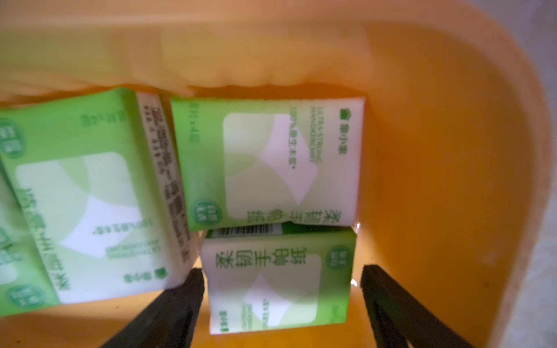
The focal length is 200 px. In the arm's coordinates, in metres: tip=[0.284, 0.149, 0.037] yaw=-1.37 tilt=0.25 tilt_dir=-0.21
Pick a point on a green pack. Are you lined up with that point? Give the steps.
Green pack: at (88, 155)
Going straight down, the gripper lands at: (280, 283)
Error right in the image ~ -0.068 m
Error up in the image ~ 0.060 m
Image right, in the arm's axes = (cos(yaw), sin(yaw)) = (cos(-1.37), sin(-1.37)) = (0.199, -0.980)
Image up, in the arm's axes = (-sin(yaw), cos(yaw)) = (0.980, 0.199)
Move = error right * image right + error up * image up = -0.068 * (0.199, -0.980) + 0.060 * (0.980, 0.199) = (0.045, 0.079) m
New position = tip + move = (0.284, 0.149) + (0.045, 0.079) = (0.329, 0.228) m
Distance to move = sqrt(0.045**2 + 0.079**2) = 0.091 m
Lined up (within 0.02 m)? 0.091 >= 0.02, so no
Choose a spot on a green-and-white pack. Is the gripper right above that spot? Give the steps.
Green-and-white pack: at (269, 156)
Going straight down, the gripper lands at: (280, 283)
Error right in the image ~ -0.005 m
Error up in the image ~ 0.058 m
Image right, in the arm's axes = (cos(yaw), sin(yaw)) = (cos(-1.37), sin(-1.37)) = (0.199, -0.980)
Image up, in the arm's axes = (-sin(yaw), cos(yaw)) = (0.980, 0.199)
Move = error right * image right + error up * image up = -0.005 * (0.199, -0.980) + 0.058 * (0.980, 0.199) = (0.056, 0.016) m
New position = tip + move = (0.284, 0.149) + (0.056, 0.016) = (0.340, 0.165) m
Distance to move = sqrt(0.056**2 + 0.016**2) = 0.058 m
Lined up (within 0.02 m)? 0.058 >= 0.02, so no
